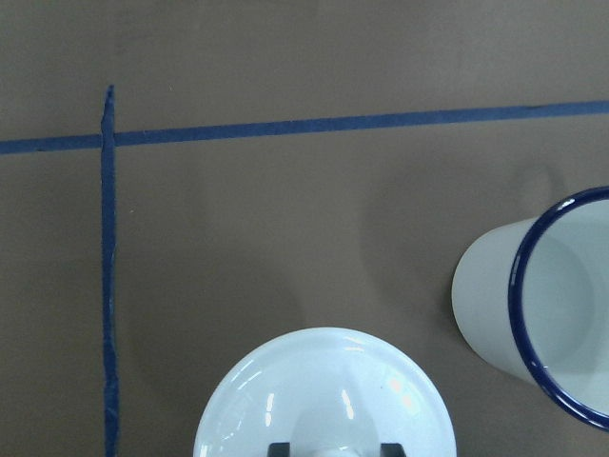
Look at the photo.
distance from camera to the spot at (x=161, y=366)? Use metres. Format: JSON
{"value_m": 0.286}
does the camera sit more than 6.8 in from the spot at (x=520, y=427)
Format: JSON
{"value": true}
